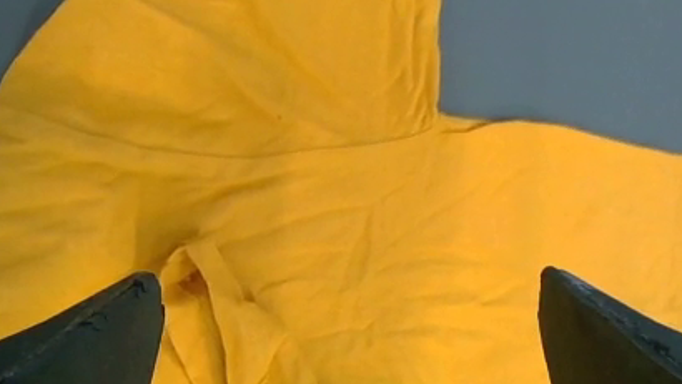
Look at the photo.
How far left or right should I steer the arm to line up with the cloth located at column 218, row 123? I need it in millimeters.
54 to the left
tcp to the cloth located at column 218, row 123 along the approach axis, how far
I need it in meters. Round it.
0.12
